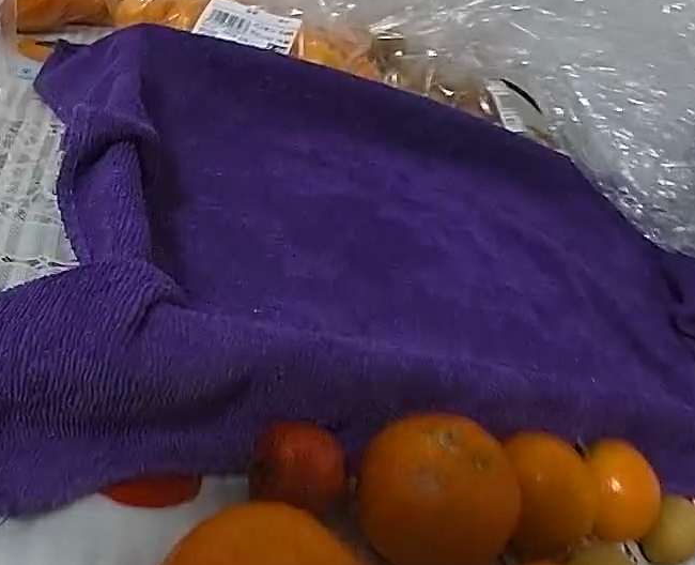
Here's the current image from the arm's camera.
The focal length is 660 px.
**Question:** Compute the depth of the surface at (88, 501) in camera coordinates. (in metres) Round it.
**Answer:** 0.13 metres

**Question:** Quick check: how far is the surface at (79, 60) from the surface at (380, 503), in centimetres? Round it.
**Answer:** 23 centimetres

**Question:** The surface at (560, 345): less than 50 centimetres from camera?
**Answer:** yes

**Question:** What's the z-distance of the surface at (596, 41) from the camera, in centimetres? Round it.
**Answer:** 41 centimetres

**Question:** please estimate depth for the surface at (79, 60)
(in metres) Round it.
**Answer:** 0.27 metres

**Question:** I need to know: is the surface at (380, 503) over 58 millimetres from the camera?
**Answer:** yes

